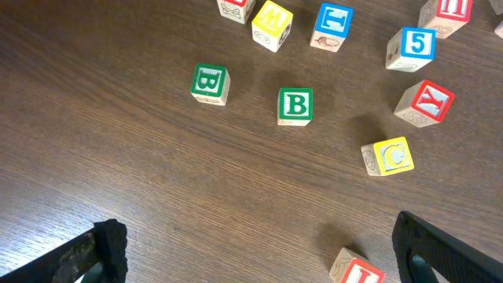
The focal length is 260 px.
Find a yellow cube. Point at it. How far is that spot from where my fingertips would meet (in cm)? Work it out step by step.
Where the fingertips would meet: pixel (249, 232), depth ≈ 9.5 cm
Yellow cube: pixel (387, 154), depth ≈ 22.4 cm
Ahead = object depth - fingertip depth = 22.4 - 9.5 = 12.9 cm
Right of the fingertips ≈ 12.0 cm
Down from the fingertips ≈ -2.3 cm
Total distance = √(ahead² + right² + down²) = √(12.9² + 12.0² + (-2.3)²) = 17.8 cm
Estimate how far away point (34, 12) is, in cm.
29.3
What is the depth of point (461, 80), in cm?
25.8
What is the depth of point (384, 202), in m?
0.248
